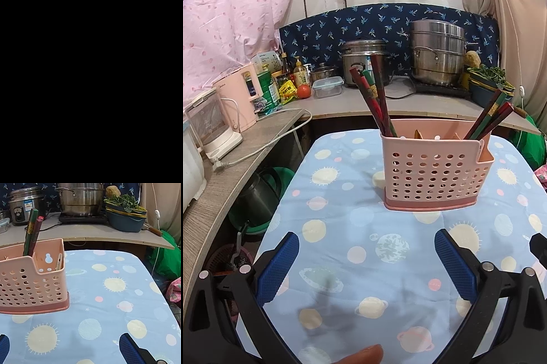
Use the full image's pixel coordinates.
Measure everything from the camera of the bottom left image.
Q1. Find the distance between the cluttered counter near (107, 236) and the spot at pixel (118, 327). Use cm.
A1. Around 45.0 cm, point to point.

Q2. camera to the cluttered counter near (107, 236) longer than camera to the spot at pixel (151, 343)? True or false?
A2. True

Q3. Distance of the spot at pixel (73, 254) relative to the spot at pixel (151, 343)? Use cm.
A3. Estimated: 40.4 cm.

